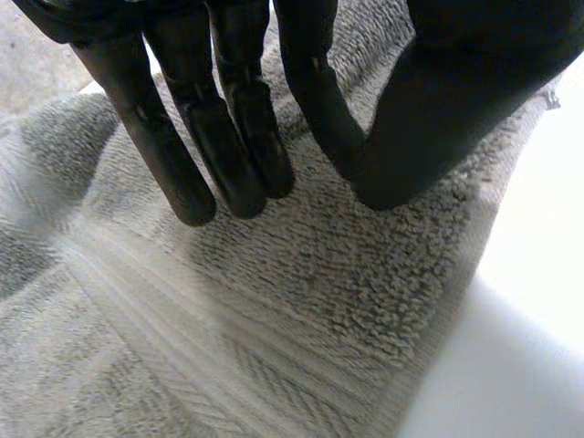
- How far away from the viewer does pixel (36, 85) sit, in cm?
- 58.0 centimeters.
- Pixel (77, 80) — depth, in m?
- 0.608 meters.
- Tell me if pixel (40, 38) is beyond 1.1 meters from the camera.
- No.
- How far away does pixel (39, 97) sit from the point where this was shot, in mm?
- 587 millimeters.
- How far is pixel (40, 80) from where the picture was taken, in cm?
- 58.1 centimeters.
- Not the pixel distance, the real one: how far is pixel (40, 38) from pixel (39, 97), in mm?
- 89 millimeters.
